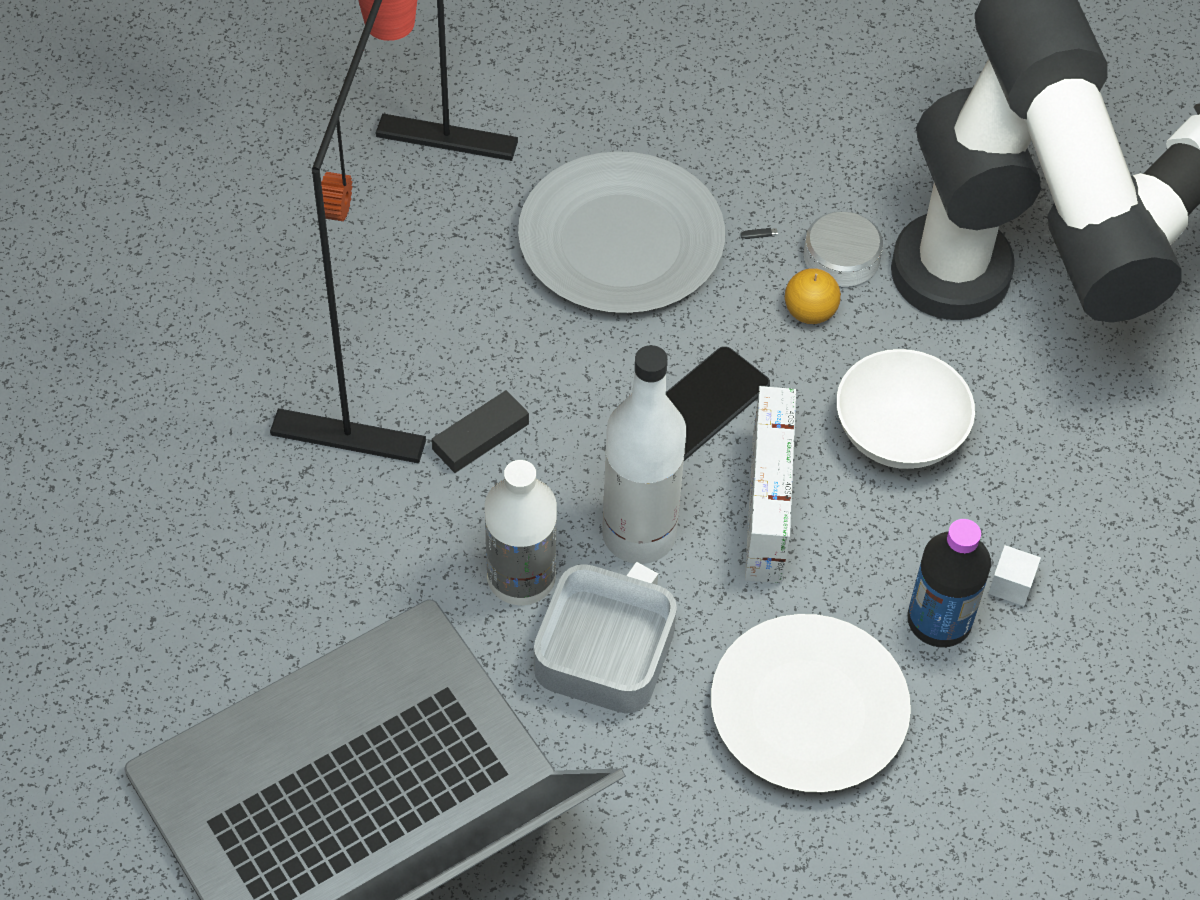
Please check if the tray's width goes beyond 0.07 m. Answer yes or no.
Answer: yes
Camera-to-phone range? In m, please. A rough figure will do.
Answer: 2.4
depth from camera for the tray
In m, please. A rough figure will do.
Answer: 2.3
